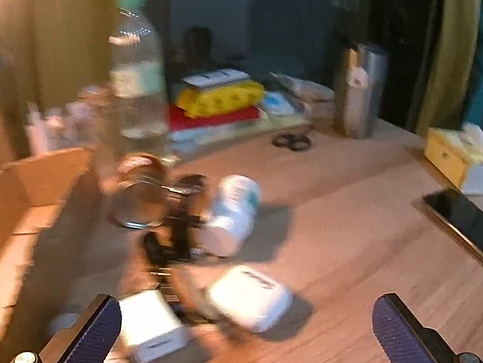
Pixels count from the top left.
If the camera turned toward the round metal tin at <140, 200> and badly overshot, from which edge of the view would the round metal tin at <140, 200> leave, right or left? right
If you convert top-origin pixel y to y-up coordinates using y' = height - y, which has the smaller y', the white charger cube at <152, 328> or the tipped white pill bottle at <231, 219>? the white charger cube
